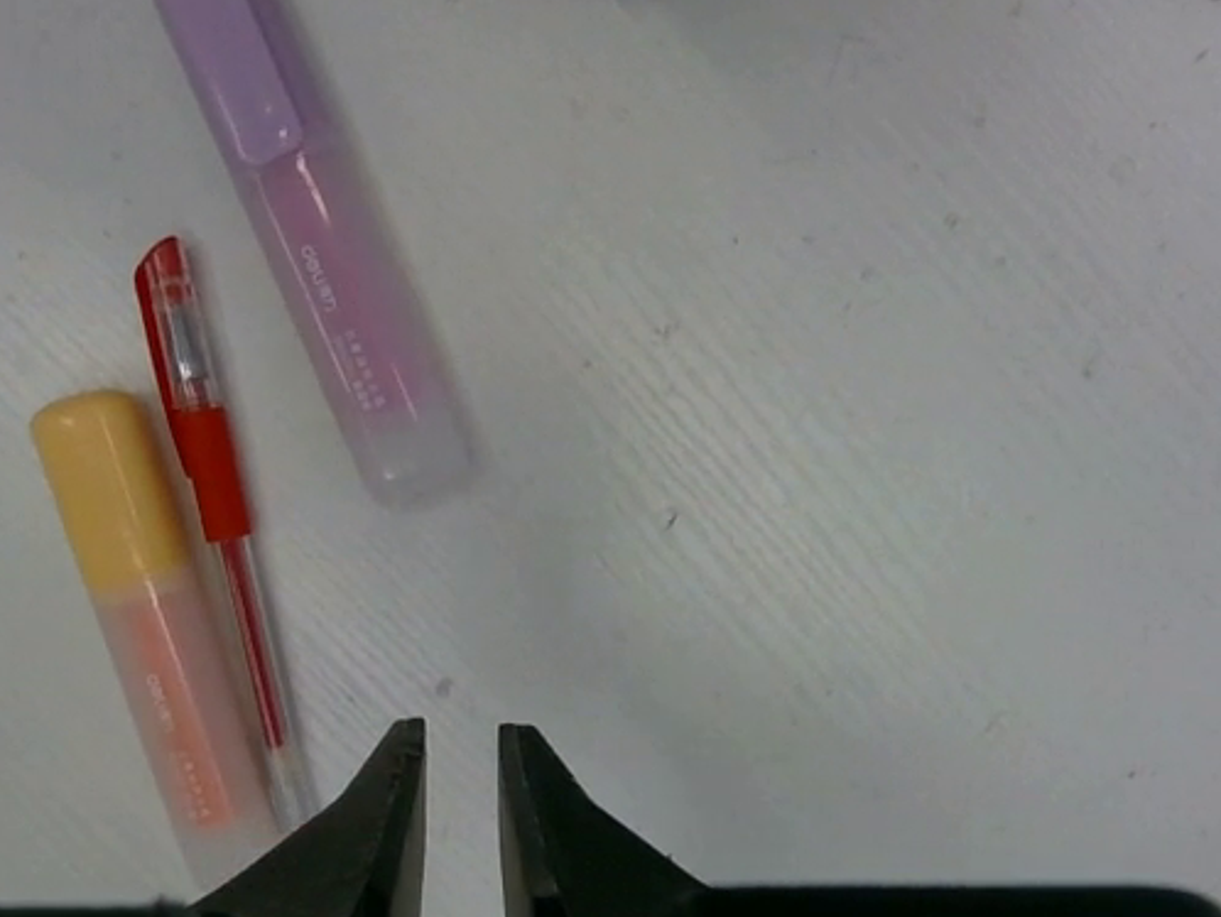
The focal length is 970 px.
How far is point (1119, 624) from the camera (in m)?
0.213
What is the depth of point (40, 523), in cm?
22.6
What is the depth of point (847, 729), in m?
0.221
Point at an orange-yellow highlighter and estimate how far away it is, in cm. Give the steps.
Location: (99, 454)
Opposite edges: (111, 652), (210, 617)
Size in pixels = sqrt((210 - 111)^2 + (652 - 617)^2) = 105 px
Physical size ≈ 2.4 cm
Depth = focal length * physical size / size in pixels = 970 * 2.4 / 105 = 22.2 cm
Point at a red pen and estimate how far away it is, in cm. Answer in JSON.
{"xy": [165, 278], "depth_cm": 20.9}
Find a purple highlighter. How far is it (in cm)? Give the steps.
Location: (236, 40)
Opposite edges: (267, 255), (373, 209)
Size in pixels = sqrt((373 - 267)^2 + (255 - 209)^2) = 116 px
Physical size ≈ 2.5 cm
Depth = focal length * physical size / size in pixels = 970 * 2.5 / 116 = 20.9 cm
